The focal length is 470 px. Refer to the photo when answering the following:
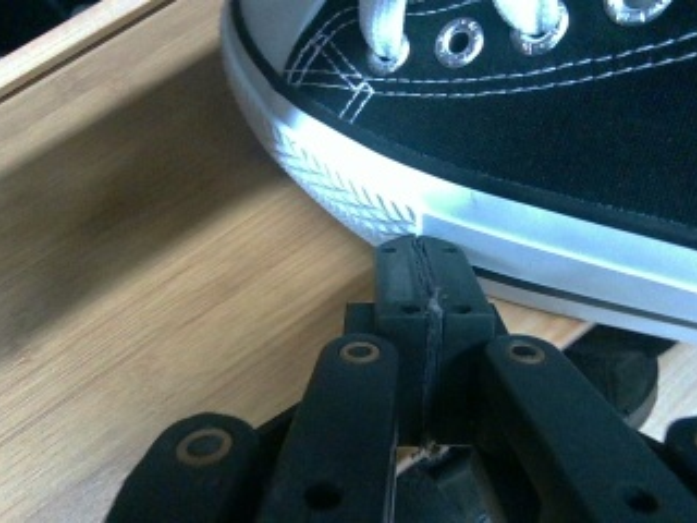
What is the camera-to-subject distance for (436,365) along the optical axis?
0.08m

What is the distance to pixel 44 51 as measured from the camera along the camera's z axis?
0.21 metres

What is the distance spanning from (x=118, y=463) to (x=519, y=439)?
10.9 centimetres

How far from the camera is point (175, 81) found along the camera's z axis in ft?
0.63

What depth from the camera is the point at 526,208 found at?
90mm

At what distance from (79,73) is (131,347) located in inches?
5.44

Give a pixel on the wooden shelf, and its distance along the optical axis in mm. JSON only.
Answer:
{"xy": [114, 249], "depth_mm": 160}

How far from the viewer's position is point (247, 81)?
0.14 meters

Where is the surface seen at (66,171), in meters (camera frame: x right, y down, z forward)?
(-0.107, -0.035, 0.183)

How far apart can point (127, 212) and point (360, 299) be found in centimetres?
9.3

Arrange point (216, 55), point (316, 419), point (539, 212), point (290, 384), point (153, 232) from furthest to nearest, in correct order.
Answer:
point (216, 55) > point (153, 232) > point (290, 384) > point (539, 212) > point (316, 419)

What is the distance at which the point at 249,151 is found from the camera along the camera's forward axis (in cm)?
16.6

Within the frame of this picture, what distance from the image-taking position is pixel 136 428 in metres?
0.13

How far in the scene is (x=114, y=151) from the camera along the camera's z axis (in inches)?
7.18

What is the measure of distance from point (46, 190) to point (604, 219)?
188mm

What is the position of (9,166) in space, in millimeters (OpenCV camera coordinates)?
(-134, -38, 192)

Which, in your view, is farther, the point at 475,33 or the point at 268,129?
the point at 268,129

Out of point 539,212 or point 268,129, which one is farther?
point 268,129
